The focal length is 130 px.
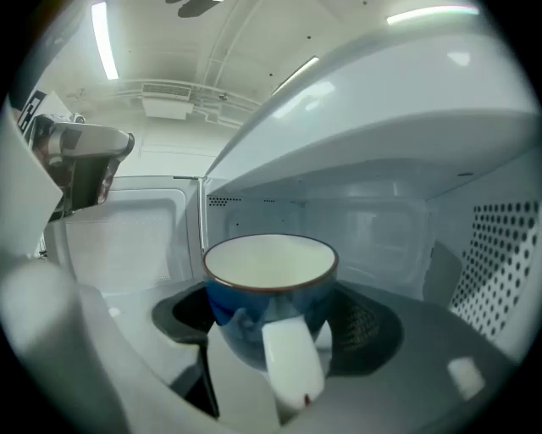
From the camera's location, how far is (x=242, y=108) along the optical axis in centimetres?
245.8

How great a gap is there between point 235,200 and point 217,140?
3390 millimetres

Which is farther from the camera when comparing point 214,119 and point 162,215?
point 214,119

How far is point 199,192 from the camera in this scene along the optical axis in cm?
20.3

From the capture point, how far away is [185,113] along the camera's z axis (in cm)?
193.3

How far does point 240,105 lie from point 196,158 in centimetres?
160.6

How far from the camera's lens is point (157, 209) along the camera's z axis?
0.568ft

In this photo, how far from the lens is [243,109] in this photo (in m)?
2.482

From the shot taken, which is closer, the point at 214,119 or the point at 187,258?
the point at 187,258

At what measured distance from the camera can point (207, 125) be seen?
101.66 inches

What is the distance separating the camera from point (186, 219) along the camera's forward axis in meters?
0.199

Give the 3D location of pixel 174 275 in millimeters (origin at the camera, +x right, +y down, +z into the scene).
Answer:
(-182, 111, 193)

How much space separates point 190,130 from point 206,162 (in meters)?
0.909

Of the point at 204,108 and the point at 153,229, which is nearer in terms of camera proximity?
the point at 153,229

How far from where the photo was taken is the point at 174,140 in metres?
2.223

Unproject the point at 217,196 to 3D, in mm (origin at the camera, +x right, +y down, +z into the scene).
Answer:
(-98, -35, 217)

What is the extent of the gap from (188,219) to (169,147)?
3.272 meters

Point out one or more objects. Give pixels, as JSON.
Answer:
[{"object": "blue cup", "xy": [269, 285]}, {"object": "white microwave", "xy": [389, 212]}]
